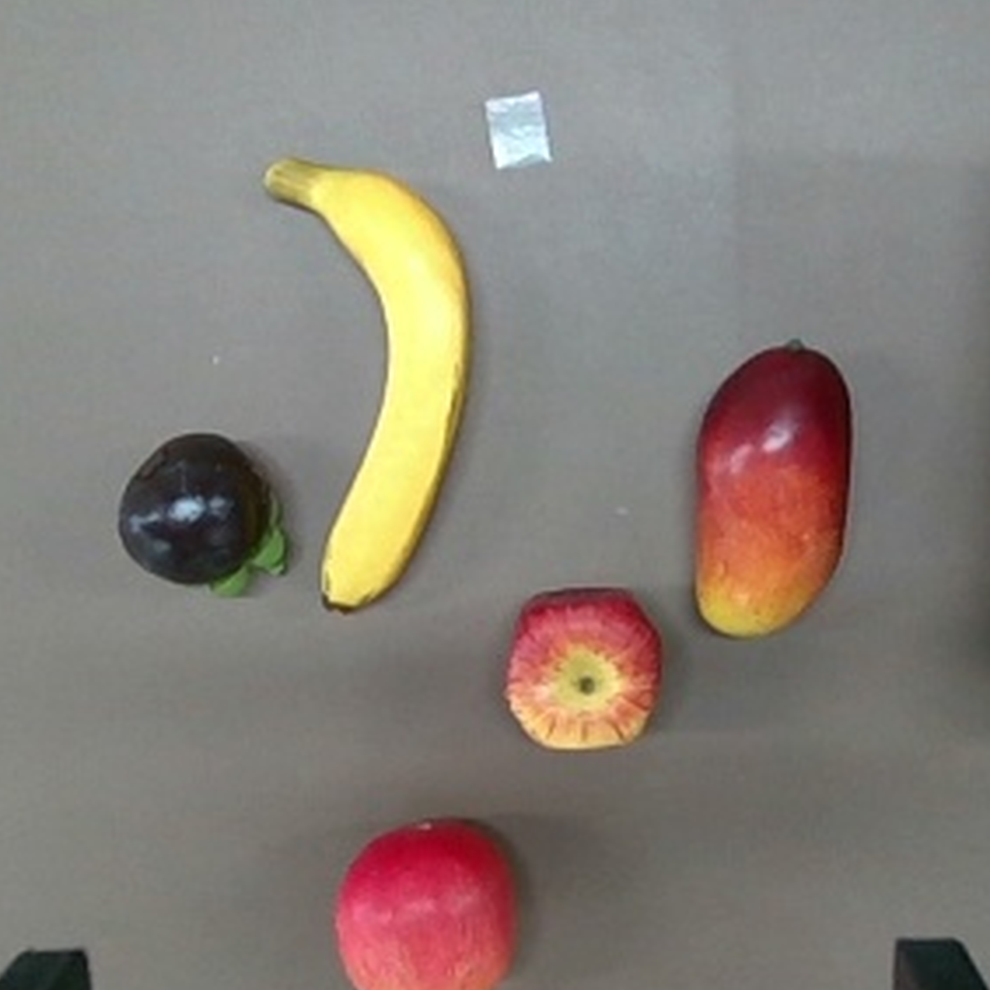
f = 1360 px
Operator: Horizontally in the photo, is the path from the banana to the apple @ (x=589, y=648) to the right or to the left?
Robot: right
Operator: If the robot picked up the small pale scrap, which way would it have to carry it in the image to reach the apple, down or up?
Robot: down
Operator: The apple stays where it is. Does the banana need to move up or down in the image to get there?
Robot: down
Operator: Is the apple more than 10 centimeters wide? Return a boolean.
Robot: false
